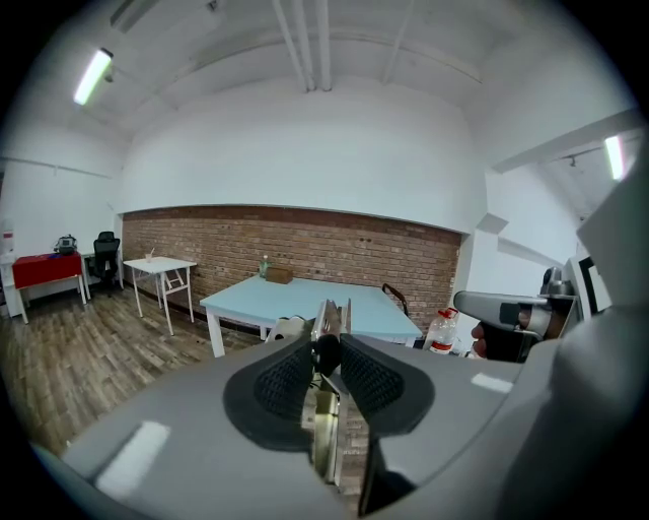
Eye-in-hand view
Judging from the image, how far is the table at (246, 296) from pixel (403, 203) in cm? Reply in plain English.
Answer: From the table at (246, 296) to pixel (403, 203) it is 141 cm.
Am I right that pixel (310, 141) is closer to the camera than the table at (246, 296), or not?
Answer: Nope
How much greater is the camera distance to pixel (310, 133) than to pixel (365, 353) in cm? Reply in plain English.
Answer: The difference in camera distance, pixel (310, 133) minus pixel (365, 353), is 109 cm.
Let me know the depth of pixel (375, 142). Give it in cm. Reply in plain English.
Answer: The distance from the camera to pixel (375, 142) is 115 cm.
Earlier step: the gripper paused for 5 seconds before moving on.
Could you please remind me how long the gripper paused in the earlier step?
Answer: The gripper paused for 5 seconds.
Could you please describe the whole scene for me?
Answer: This is a wide fisheye view of a room with white walls, a brick section along the back wall and a wood-look floor. A light blue table stands in front of the bricks, with a small white table, a red-covered table and a black office chair to the left. The grey and black parts of a gripper fill the foreground.
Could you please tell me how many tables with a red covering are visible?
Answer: Just one.
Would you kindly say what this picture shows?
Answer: It shows a gripper's view of a white-walled room with several tables set out near a brick wall section.
